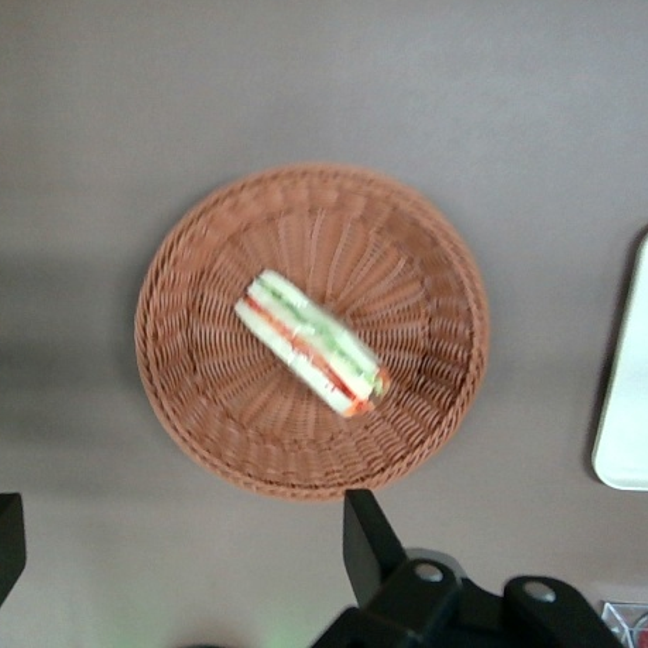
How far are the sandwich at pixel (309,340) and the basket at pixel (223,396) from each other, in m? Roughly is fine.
0.13
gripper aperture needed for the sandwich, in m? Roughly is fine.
0.05
